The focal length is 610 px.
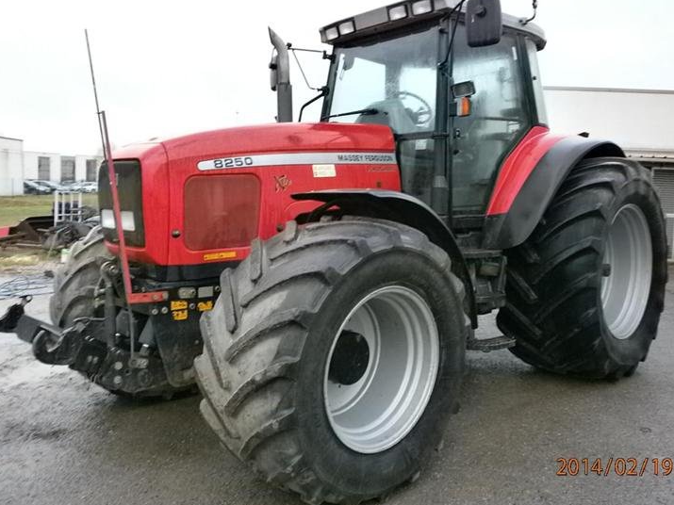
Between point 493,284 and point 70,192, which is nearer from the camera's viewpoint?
point 493,284

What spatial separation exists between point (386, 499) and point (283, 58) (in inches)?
99.5

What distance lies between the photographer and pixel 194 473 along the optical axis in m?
2.95

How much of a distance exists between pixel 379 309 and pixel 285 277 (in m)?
0.76

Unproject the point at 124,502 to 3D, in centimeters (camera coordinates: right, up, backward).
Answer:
(-93, -109, -270)

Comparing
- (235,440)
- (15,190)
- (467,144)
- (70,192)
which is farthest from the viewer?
(15,190)

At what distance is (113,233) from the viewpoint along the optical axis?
10.5 ft

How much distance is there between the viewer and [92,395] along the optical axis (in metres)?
4.05

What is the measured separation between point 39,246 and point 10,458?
939cm

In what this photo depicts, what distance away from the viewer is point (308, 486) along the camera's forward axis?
238cm

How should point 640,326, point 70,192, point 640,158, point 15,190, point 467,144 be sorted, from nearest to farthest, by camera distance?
point 467,144 → point 640,326 → point 640,158 → point 70,192 → point 15,190

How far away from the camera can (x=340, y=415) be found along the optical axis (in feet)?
9.46

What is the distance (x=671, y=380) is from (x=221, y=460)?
3.21 metres

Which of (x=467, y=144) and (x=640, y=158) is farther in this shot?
(x=640, y=158)

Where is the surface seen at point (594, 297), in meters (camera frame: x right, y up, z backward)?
(1.60, -0.28, -3.79)

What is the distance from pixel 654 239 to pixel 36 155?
5302 cm

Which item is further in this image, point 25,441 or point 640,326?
point 640,326

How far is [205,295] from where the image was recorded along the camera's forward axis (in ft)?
9.77

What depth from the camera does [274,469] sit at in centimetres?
232

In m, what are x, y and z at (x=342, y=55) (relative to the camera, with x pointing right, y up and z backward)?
(0.04, 1.36, -4.17)

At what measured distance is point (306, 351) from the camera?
2.32 meters

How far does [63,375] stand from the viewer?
4.52m

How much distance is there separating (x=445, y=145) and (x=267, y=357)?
194cm
